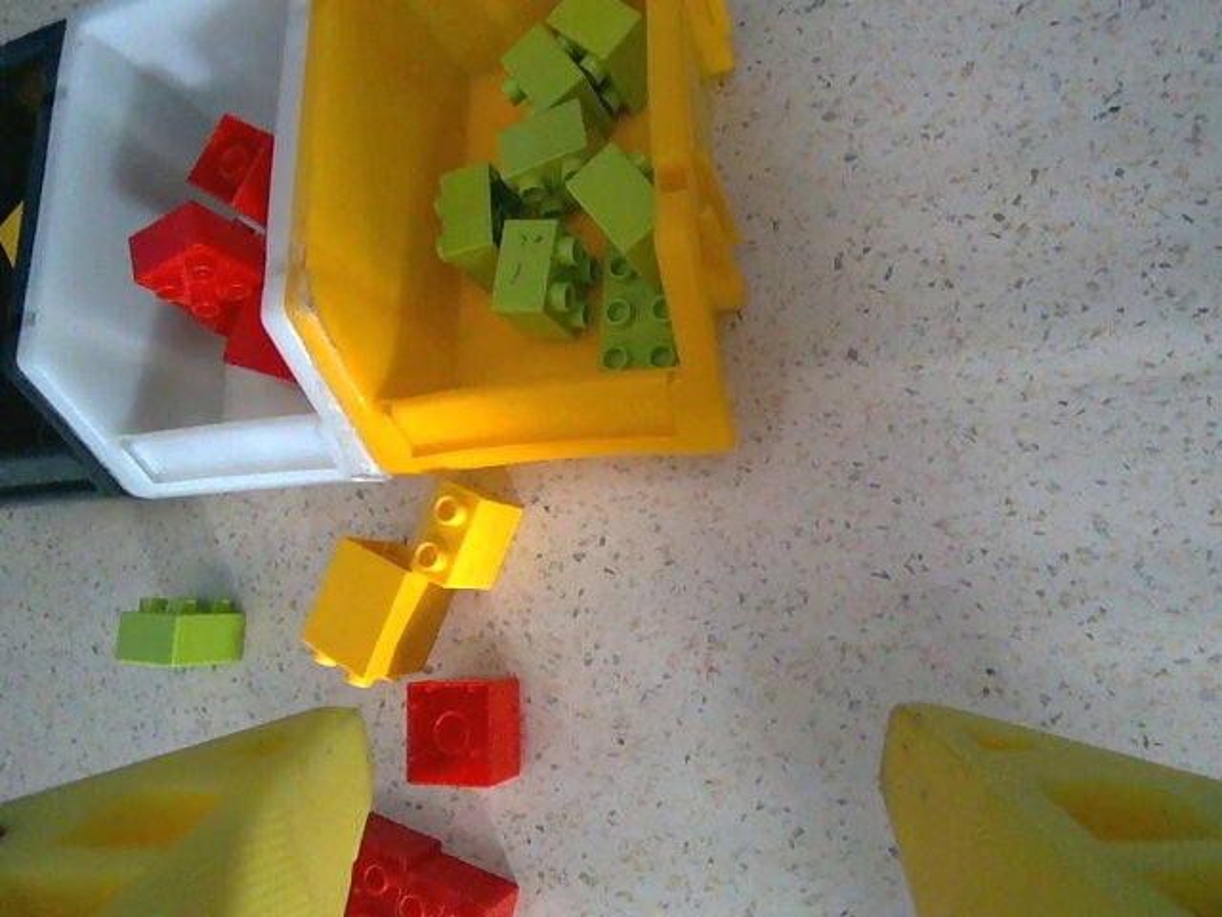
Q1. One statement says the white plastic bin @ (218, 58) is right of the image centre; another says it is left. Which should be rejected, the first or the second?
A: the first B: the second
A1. A

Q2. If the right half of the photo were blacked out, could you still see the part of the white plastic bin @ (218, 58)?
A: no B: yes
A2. B

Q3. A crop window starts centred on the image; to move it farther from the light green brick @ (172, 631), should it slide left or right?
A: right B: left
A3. A

